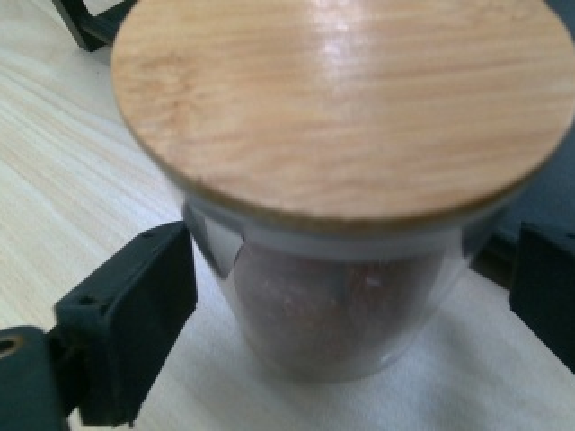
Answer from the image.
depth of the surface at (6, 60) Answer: 0.209 m
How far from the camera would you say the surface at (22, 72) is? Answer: 0.202 m
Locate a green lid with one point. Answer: This image doesn't seem to have a green lid in it.
